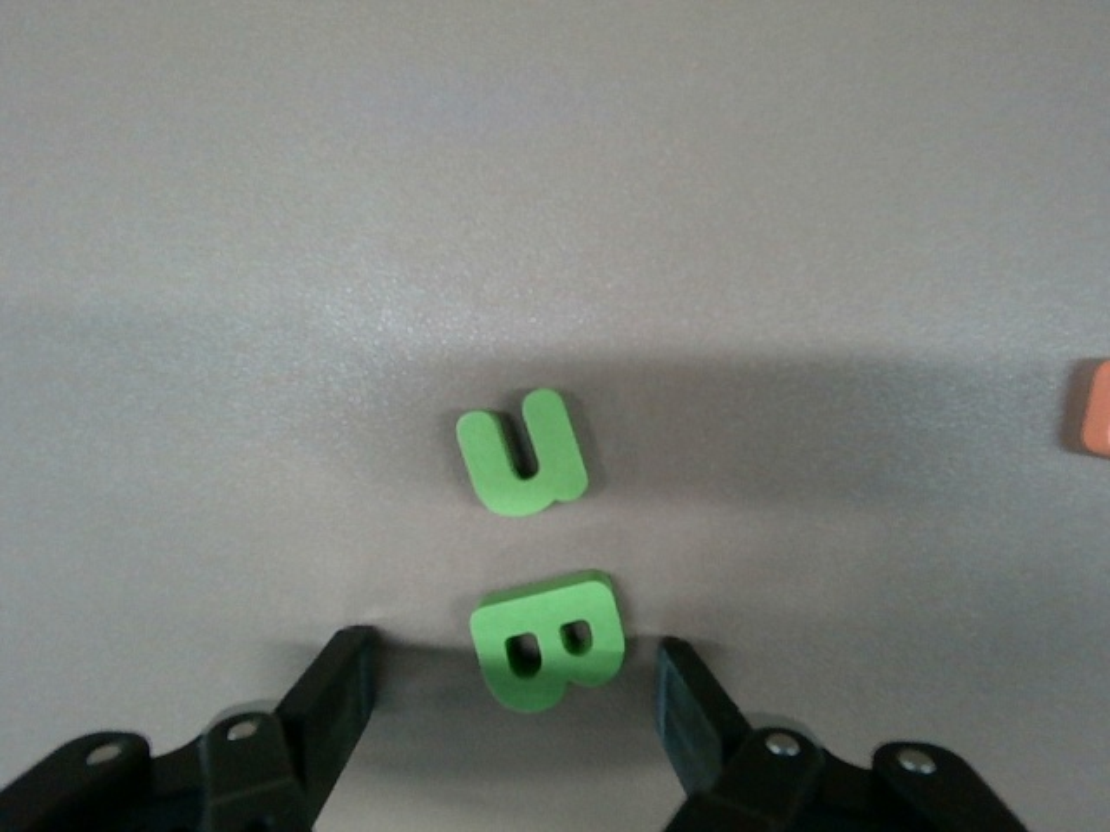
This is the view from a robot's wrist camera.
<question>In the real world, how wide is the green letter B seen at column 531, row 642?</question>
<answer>3.1 cm</answer>
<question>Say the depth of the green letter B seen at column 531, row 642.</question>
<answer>14.9 cm</answer>
